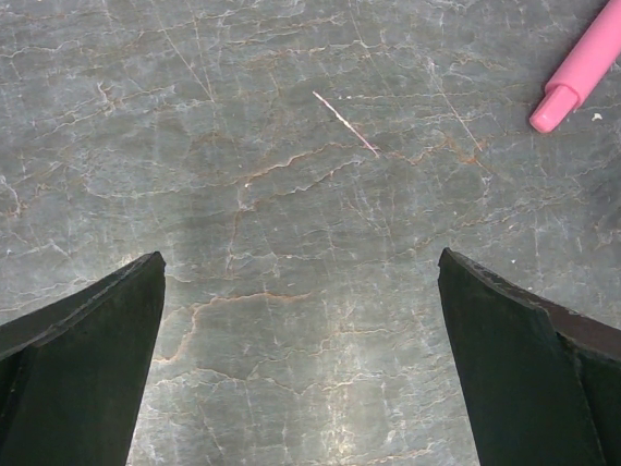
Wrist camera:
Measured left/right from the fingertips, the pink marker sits 26.1cm to the right.
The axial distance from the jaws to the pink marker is 28.3cm.
